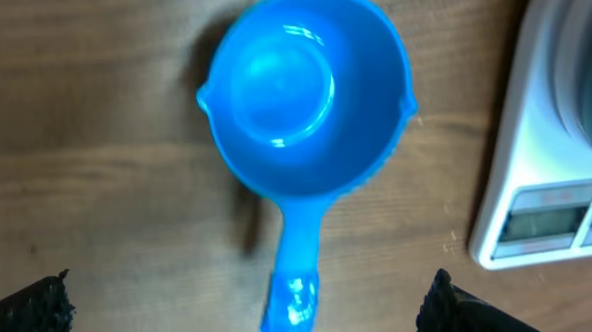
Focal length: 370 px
the white scale at pixel (546, 222) camera range	23.9 centimeters
the white scale at pixel (546, 222) left-right relation to gripper	right
the blue scoop at pixel (305, 97) horizontal offset from tool tip	2.8 centimeters to the right
fingertip plane to the blue scoop at pixel (305, 97)	11.8 centimeters
vertical aim offset for the blue scoop at pixel (305, 97), gripper frame	1.9 centimeters up
